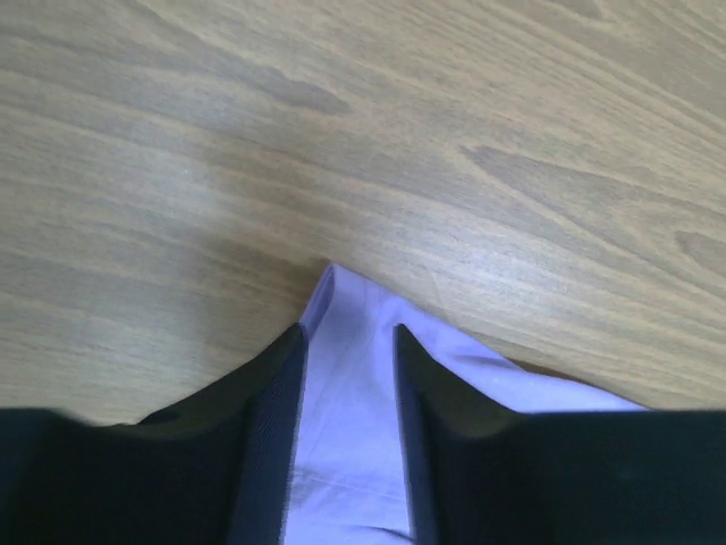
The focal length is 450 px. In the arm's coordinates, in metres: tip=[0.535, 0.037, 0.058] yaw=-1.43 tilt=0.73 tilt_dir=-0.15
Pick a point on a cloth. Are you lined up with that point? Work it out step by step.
Cloth: at (348, 479)
Going straight down, the gripper lands at: (337, 320)
Offset right in the image ≈ 0.007 m
Offset up in the image ≈ -0.079 m
Image right, in the arm's axes = (cos(yaw), sin(yaw)) = (cos(-1.43), sin(-1.43)) = (0.140, -0.990)
Image up, in the arm's axes = (-sin(yaw), cos(yaw)) = (0.990, 0.140)
Move = offset right · image right + offset up · image up = 0.007 · (0.140, -0.990) + (-0.079) · (0.990, 0.140) = (-0.077, -0.018) m
New position = tip + move = (0.535, 0.037) + (-0.077, -0.018) = (0.458, 0.019) m
Distance to move = √((-0.077)² + (-0.018)²) = 0.079 m
Lined up (within 0.02 m)? 0.079 ≥ 0.02, so no
